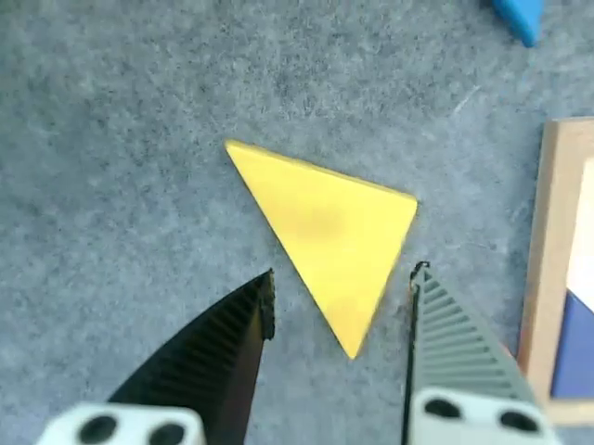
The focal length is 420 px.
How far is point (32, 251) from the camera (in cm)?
16.5
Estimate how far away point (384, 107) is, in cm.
14.1
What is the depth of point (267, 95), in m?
0.142
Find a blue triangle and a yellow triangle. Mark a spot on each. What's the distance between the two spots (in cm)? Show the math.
Blue triangle: pixel (574, 375), depth ≈ 16.2 cm
Yellow triangle: pixel (341, 226), depth ≈ 14.9 cm
Offset in the image plane ≈ 10.8 cm
Depth offset = 16.2 - 14.9 = 1.3 cm
Straight-line distance = sqrt(offset in the image plane^2 + depth offset^2) = sqrt(10.8^2 + 1.3^2) = 10.9 cm
